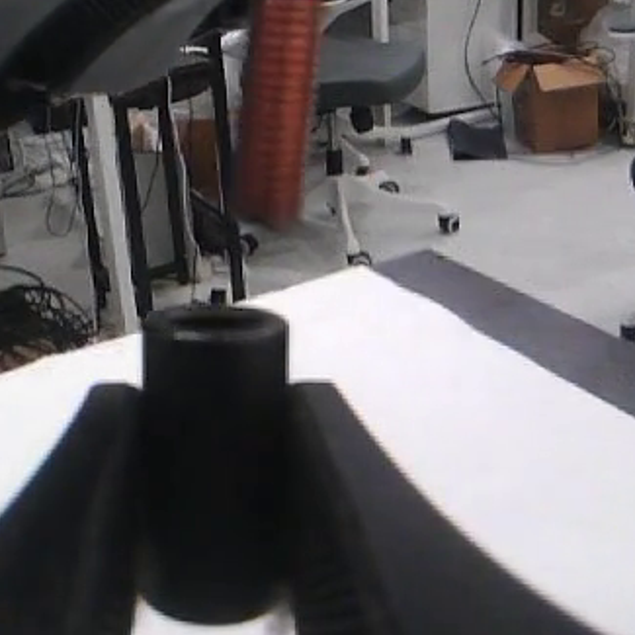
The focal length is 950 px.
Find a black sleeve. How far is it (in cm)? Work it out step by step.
Position in the image: (213, 458)
Edges: (215, 305), (215, 624)
Span in pixels = 624 − 305 = 319 px
True span ≈ 3.5 cm
Depth = focal length × true span / span in pixels = 950 × 3.5 / 319 = 10.4 cm
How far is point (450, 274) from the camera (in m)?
0.80
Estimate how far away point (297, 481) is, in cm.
10.4
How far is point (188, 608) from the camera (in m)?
0.11
